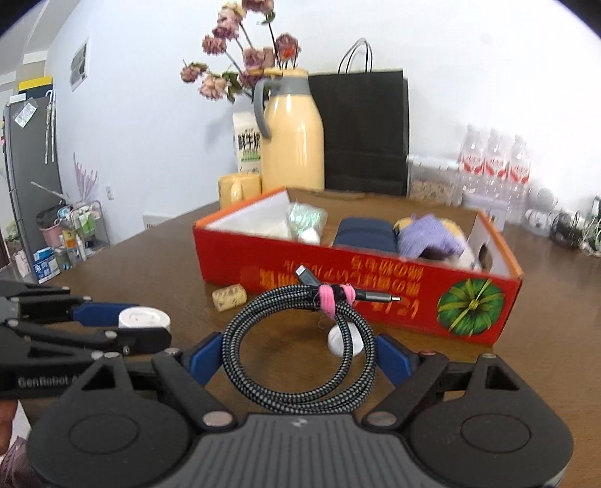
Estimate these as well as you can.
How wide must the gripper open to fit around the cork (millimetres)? ~25mm
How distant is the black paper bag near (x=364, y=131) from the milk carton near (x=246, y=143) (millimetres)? ~292mm
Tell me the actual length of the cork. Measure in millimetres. ~36mm
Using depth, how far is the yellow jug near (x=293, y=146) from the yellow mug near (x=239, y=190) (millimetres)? ~139mm
